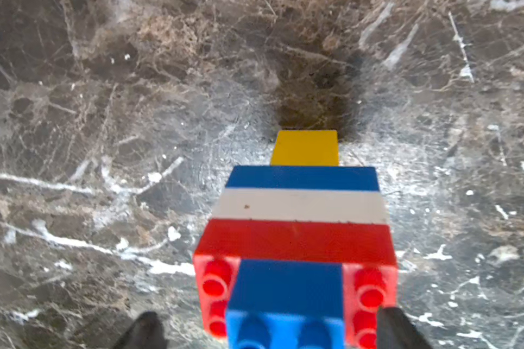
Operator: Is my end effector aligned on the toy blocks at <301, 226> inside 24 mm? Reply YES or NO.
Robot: YES.
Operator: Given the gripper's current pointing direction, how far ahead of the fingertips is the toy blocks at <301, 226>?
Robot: 3.5 cm.
